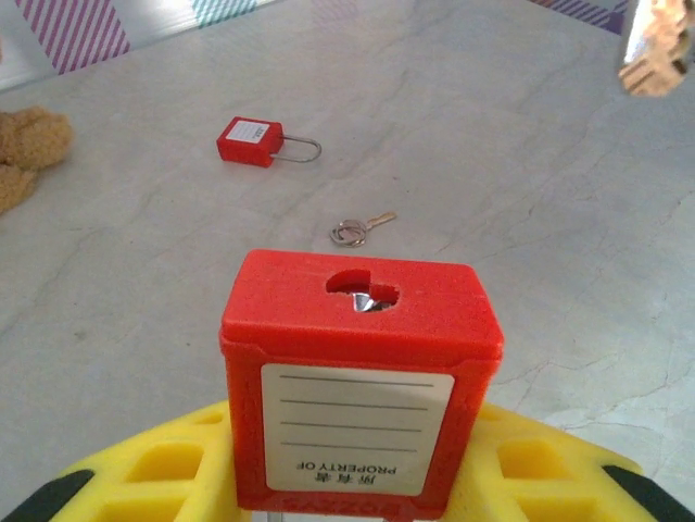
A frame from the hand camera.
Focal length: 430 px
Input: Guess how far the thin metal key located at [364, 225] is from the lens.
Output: 31.5 centimetres
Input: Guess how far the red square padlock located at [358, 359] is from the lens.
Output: 5.9 centimetres
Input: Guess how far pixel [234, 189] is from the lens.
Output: 34.6 centimetres
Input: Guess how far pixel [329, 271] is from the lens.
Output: 6.9 centimetres
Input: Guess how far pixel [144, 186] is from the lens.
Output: 35.2 centimetres
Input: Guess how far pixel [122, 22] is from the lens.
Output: 48.7 centimetres
